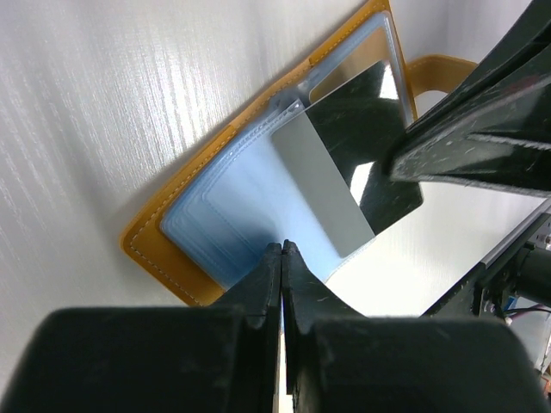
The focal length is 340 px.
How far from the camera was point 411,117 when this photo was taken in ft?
0.61

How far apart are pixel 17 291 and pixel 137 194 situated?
0.04 metres

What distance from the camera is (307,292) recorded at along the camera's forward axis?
8.8 cm

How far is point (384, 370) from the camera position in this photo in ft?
0.10

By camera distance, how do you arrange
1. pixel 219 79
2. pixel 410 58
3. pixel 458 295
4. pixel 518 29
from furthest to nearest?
pixel 458 295 > pixel 410 58 > pixel 518 29 > pixel 219 79

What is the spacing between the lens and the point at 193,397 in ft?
0.10

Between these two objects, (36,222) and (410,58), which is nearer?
(36,222)

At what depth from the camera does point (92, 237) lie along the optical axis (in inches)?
4.22

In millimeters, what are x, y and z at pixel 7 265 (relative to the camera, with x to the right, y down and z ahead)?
(-78, 17, 95)

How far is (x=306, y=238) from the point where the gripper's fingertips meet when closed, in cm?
1.2

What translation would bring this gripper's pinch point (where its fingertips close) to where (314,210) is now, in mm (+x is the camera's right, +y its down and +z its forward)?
(14, -18, 1)

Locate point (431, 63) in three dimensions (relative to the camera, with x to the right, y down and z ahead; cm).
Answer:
(8.4, -7.9, 18.3)

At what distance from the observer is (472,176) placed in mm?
157

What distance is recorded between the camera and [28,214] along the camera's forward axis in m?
0.10

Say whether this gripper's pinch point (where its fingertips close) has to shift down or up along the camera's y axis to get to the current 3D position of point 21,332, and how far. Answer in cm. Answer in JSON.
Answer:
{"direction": "down", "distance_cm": 1.9}

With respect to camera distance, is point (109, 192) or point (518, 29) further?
point (518, 29)

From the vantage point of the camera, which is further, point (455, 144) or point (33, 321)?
point (455, 144)

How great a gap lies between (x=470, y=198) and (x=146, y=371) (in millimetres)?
309

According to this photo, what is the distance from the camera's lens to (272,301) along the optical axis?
82mm

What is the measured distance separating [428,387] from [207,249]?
0.10m

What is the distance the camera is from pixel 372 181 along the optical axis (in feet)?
0.51

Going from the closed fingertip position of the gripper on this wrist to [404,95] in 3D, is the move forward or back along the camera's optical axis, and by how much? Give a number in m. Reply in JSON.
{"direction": "forward", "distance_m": 0.026}

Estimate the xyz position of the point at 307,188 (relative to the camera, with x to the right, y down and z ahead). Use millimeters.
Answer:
(12, -8, 143)

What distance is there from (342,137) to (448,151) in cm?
5.0

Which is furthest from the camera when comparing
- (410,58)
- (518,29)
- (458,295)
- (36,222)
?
(458,295)

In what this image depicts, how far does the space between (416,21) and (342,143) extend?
9.3 centimetres
